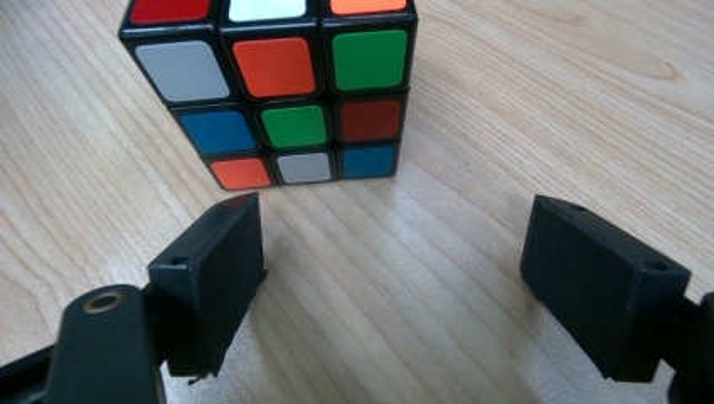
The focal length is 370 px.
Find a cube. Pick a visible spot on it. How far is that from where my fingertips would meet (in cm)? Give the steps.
Where the fingertips would meet: pixel (385, 223), depth ≈ 11.2 cm
Cube: pixel (169, 29), depth ≈ 6.6 cm
Ahead = object depth - fingertip depth = 6.6 - 11.2 = -4.6 cm
Right of the fingertips ≈ -4.3 cm
Down from the fingertips ≈ -3.8 cm
Total distance = sqrt(ahead^2 + right^2 + down^2) = sqrt((-4.6)^2 + (-4.3)^2 + (-3.8)^2) = 7.4 cm
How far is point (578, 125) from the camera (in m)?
0.126
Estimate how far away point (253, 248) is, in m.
0.081
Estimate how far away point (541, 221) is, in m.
0.084
